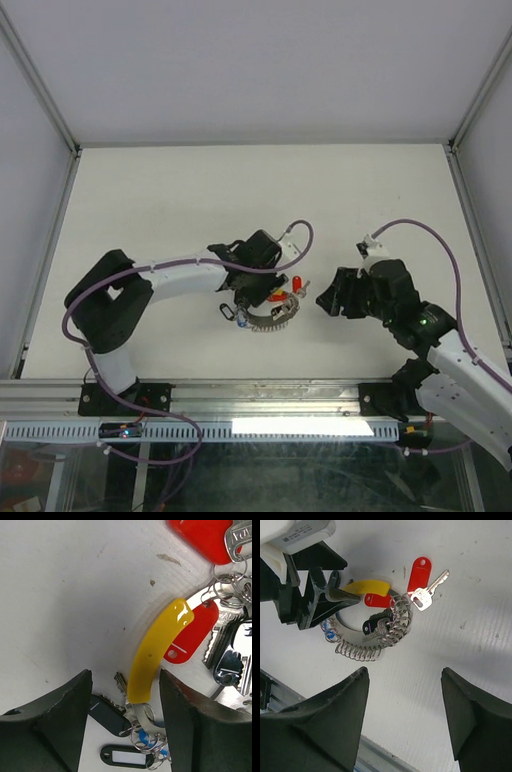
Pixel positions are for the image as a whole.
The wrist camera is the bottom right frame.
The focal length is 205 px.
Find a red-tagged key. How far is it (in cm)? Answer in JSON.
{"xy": [420, 572], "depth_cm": 23.5}
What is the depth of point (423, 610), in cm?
23.9
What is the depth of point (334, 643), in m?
0.315
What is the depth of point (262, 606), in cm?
41.5
